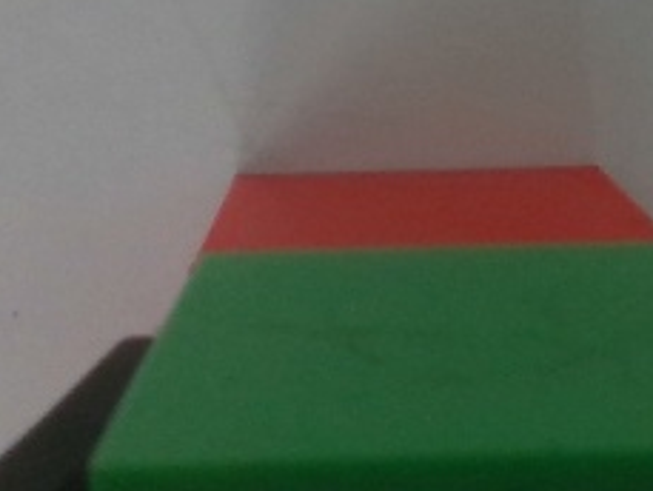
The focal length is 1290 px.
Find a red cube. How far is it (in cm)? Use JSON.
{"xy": [423, 206], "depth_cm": 15.9}
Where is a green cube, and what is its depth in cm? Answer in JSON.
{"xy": [503, 423], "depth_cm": 8.2}
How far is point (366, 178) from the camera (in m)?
0.172
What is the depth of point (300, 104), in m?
0.173
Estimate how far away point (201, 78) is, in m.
0.172
